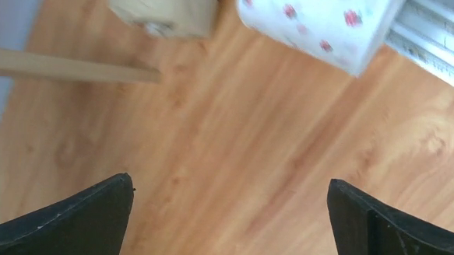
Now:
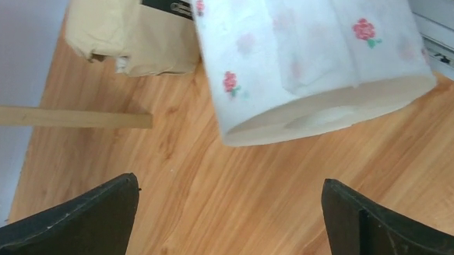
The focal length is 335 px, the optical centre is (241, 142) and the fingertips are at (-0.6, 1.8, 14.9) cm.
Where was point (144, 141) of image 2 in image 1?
[151, 94]
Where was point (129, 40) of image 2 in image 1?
[175, 10]
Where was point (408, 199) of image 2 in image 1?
[362, 120]
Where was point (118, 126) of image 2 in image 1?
[124, 80]
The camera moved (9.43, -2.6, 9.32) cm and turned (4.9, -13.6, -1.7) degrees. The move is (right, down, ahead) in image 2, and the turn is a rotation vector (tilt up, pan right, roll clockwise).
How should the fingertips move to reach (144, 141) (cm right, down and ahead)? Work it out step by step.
Same point in image 1: (151, 94)
Lens distortion: small
Without the rotation = (151, 94) rotated by (-4.9, 13.6, 1.7) degrees = (234, 123)
Shift in x = 234 - 144 = 90 px
Pixels from centre = 234 - 241 = -7 px
Depth = (focal length * move right - pixels from centre * move ahead) / shift = (335 * 9.43 - (-7) * 9.32) / 90 = (3159.05 - (-65.24)) / 90 = 3224.29 / 90 = 35.8 cm
Right of the camera = (x - centre x) * depth / focal length = (144 - 241) * 35.8 / 335 = -10.4 cm
Down from the camera = (y - centre y) * depth / focal length = (141 - 142) * 35.8 / 335 = -0.1 cm
Offset = (right, down, depth) - fingertips = (-10.4, -0.1, 35.8) - (-0.6, 1.8, 14.9) = (-9.8, -1.9, 20.9) cm
Between the fingers? no
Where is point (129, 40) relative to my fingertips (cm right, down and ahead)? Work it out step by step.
Same point in image 1: (175, 10)
Lens distortion: small
Without the rotation = (175, 10) rotated by (-4.9, 13.6, 1.7) degrees = (259, 43)
Shift in x = 259 - 129 = 130 px
Pixels from centre = 259 - 241 = 18 px
Depth = (focal length * move right - pixels from centre * move ahead) / shift = (335 * 9.43 - 18 * 9.32) / 130 = (3159.05 - 167.76) / 130 = 2991.29 / 130 = 23.0 cm
Right of the camera = (x - centre x) * depth / focal length = (129 - 241) * 23.0 / 335 = -7.7 cm
Down from the camera = (y - centre y) * depth / focal length = (40 - 142) * 23.0 / 335 = -7.0 cm
Offset = (right, down, depth) - fingertips = (-7.7, -7.0, 23.0) - (-0.6, 1.8, 14.9) = (-7.1, -8.8, 8.1) cm
Between the fingers? no
